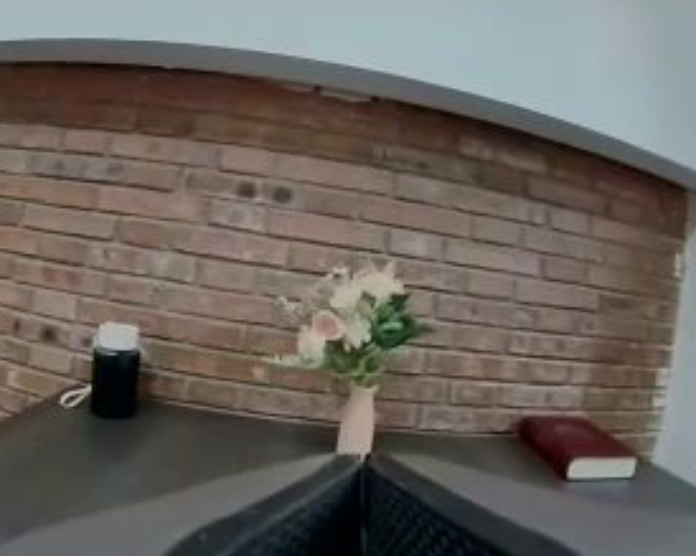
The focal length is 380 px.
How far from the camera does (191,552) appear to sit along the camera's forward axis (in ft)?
0.194

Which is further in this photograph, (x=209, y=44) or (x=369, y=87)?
(x=369, y=87)

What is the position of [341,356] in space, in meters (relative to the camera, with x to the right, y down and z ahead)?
(-0.009, 0.116, 0.554)

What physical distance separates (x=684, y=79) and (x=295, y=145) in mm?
995

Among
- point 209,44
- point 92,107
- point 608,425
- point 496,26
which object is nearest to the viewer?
point 209,44

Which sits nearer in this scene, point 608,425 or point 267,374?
point 267,374

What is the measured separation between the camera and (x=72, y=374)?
2.323ft

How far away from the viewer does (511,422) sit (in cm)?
80.8

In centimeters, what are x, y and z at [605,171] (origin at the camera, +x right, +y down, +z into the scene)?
(64.7, -26.4, 83.1)

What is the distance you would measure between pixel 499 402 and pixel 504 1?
871 mm

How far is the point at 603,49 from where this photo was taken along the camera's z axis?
2.236ft

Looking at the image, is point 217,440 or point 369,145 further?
point 369,145

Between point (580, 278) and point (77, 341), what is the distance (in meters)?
1.133

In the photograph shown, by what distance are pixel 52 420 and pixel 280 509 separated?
675mm

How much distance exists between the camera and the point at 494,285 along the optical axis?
2.630 feet

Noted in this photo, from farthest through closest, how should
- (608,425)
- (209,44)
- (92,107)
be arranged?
(608,425)
(92,107)
(209,44)

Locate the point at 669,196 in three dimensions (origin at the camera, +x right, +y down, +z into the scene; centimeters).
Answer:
(88.6, -21.8, 85.5)

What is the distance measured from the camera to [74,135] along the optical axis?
2.321 ft

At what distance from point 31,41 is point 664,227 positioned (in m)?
1.567

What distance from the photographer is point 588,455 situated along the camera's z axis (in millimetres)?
598

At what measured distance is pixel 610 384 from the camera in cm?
83.7

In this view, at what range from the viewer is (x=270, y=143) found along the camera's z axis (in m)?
0.750

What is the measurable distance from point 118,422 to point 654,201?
1.321 m
